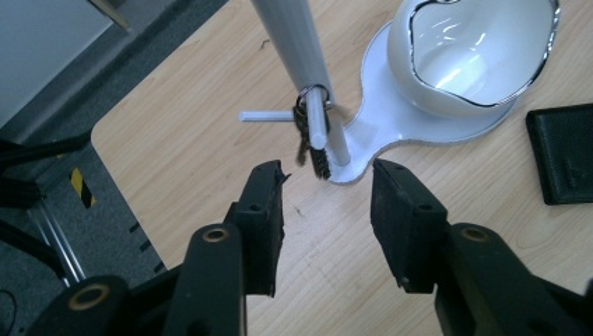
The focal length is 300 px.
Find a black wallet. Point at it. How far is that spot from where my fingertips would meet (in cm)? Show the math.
Where the fingertips would meet: pixel (322, 188), depth: about 11.4 cm
Black wallet: pixel (561, 125), depth: about 29.1 cm
Ahead = object depth - fingertip depth = 29.1 - 11.4 = 17.7 cm
Right of the fingertips: about 24.6 cm
Down from the fingertips: about -4.9 cm
Total distance = sqrt(ahead^2 + right^2 + down^2) = sqrt(17.7^2 + 24.6^2 + (-4.9)^2) = 30.7 cm
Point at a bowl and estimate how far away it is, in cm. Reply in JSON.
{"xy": [470, 45], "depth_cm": 32.2}
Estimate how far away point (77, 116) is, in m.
1.256
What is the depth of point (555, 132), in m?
0.291
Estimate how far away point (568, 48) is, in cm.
31.9
